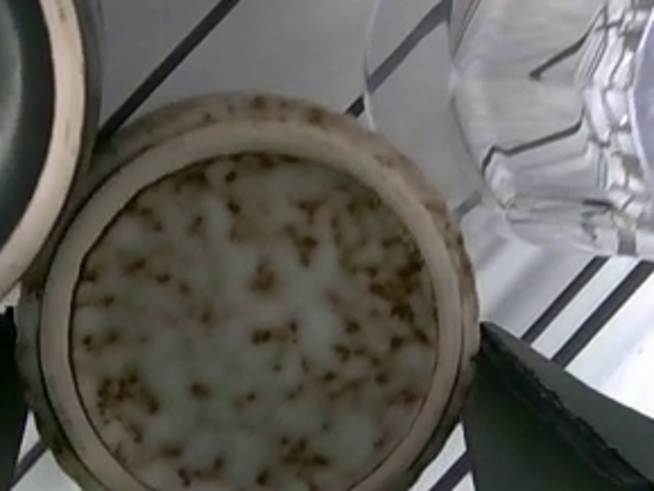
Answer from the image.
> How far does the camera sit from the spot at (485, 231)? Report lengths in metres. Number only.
0.200
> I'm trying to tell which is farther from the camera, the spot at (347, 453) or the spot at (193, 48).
spot at (193, 48)
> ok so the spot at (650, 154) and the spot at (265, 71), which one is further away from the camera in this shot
spot at (265, 71)
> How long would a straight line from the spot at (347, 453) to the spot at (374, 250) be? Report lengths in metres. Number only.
0.029
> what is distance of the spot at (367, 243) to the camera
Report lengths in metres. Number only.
0.123
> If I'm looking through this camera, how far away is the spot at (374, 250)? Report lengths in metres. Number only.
0.124
